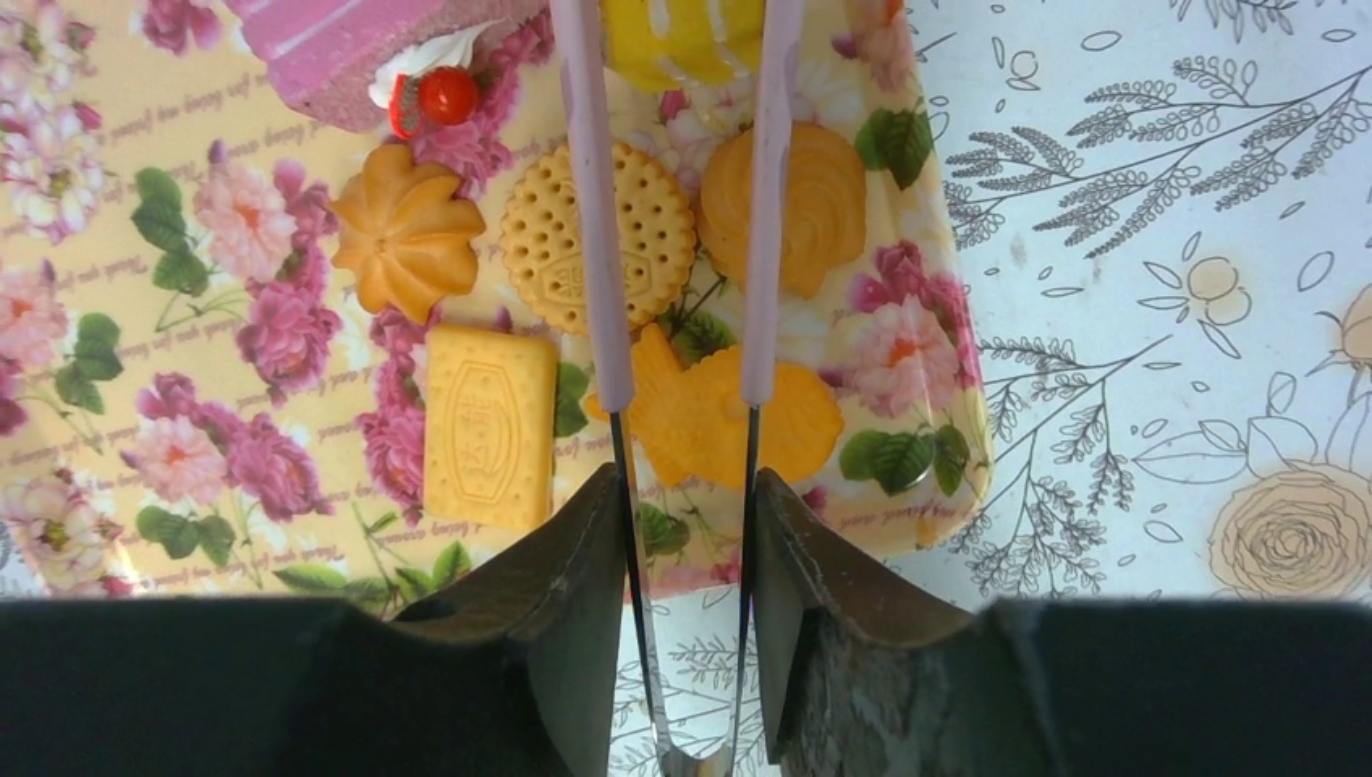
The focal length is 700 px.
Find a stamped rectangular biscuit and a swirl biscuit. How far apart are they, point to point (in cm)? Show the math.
Stamped rectangular biscuit: pixel (486, 424), depth ≈ 18.9 cm
Swirl biscuit: pixel (405, 235), depth ≈ 17.5 cm
Gap across the image ≈ 5.1 cm
Depth gap = 18.9 − 17.5 = 1.4 cm
Total distance = √(gap across the image² + depth gap²) = √(5.1² + 1.4²) = 5.3 cm
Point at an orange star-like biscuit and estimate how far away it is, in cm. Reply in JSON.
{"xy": [793, 424], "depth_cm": 16.9}
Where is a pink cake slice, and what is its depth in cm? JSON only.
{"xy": [348, 49], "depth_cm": 15.1}
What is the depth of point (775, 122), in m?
0.138
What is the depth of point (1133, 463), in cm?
17.7
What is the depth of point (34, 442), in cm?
22.4
